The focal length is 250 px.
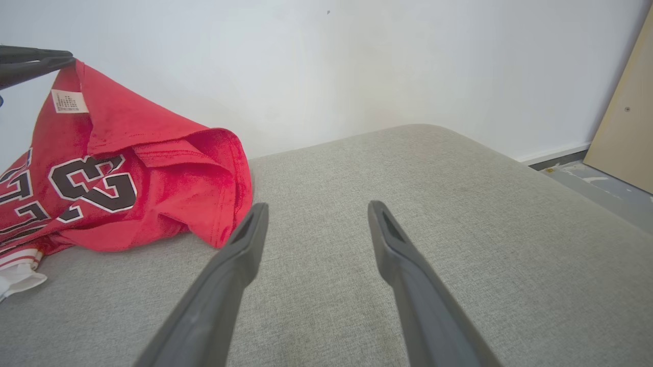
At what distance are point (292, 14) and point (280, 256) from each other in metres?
0.466

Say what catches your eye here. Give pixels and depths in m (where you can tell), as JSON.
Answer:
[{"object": "pale wooden board", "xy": [627, 111]}, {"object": "white wall", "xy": [356, 61], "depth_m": 0.549}]

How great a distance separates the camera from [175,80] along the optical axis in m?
0.484

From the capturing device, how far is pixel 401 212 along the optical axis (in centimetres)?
26.2

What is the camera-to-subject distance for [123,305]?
200 mm

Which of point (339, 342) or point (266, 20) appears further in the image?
point (266, 20)

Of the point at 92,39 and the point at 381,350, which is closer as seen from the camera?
the point at 381,350

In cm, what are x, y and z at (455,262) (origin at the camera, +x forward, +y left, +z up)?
(20.7, -11.0, -6.6)

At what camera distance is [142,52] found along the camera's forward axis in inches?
17.54

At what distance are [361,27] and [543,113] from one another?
676 millimetres

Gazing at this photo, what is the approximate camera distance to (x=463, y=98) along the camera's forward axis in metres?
0.663

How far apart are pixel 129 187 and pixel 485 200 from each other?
0.409 m

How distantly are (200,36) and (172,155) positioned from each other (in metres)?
0.306

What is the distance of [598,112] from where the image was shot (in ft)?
2.724

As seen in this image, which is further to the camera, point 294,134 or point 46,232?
point 294,134

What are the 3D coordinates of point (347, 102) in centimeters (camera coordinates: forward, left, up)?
(59.0, -5.5, 19.4)

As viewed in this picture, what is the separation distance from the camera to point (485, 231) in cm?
23.1

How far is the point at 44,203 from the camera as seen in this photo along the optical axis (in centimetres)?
25.6
